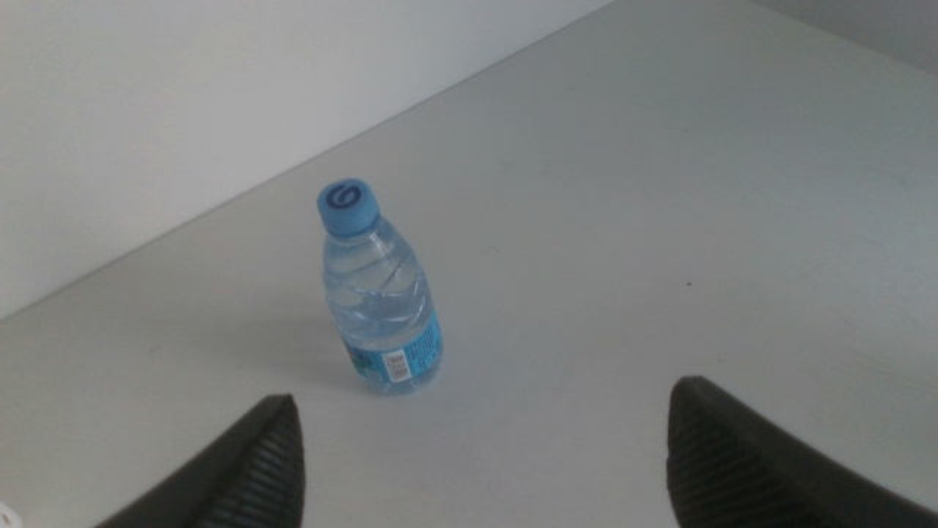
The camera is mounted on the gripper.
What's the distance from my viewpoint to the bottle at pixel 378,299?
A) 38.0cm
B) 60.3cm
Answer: A)
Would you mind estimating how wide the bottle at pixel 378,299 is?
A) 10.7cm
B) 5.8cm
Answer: B)
